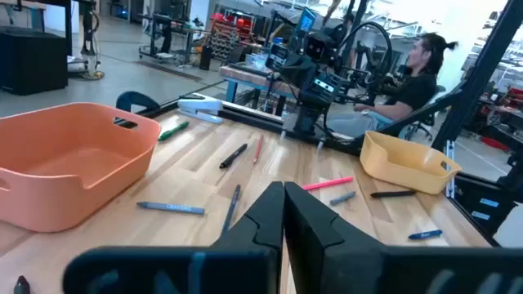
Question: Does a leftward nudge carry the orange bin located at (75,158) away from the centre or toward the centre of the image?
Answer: away from the centre

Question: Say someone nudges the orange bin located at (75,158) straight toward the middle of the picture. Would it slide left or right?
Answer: right

